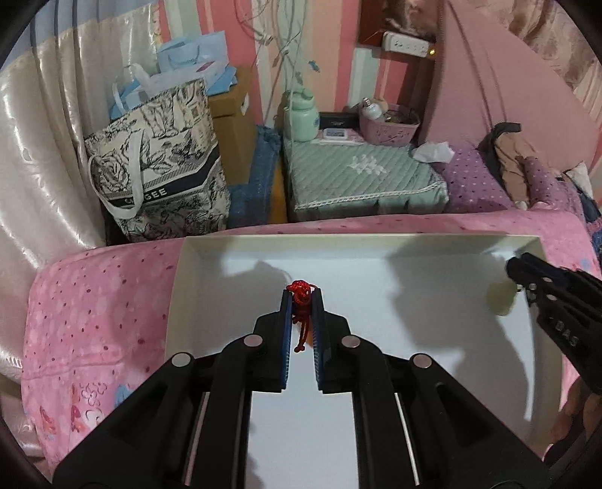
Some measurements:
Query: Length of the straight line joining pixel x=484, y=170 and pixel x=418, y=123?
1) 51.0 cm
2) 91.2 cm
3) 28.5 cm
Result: 3)
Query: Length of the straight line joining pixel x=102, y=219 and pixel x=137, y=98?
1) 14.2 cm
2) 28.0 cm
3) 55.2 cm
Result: 2)
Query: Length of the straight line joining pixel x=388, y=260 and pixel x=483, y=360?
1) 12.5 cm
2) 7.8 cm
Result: 1)
